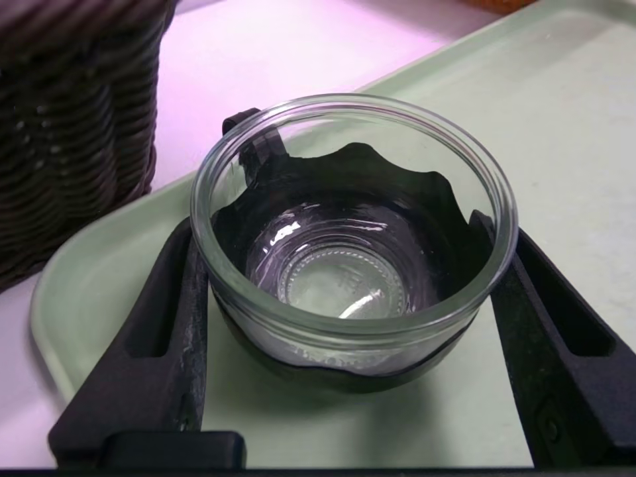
Check: the cup at (352, 265) nearer than 75mm to camera? Yes or no?

no

Check: pixel (324, 324) nearer than 190mm to camera? Yes or no?

yes

Check: pixel (598, 144) nearer than 100mm to camera? Yes or no?

no

Check: pixel (100, 281) nearer than 100mm to camera? Yes or no?

no

Check: pixel (368, 34) nearer than 190mm to camera? Yes or no?

no

Check: pixel (217, 403) nearer than 70mm to camera? Yes or no?

no

Pixel (52, 397) — depth? Reply in plain English.

Maybe 138mm.

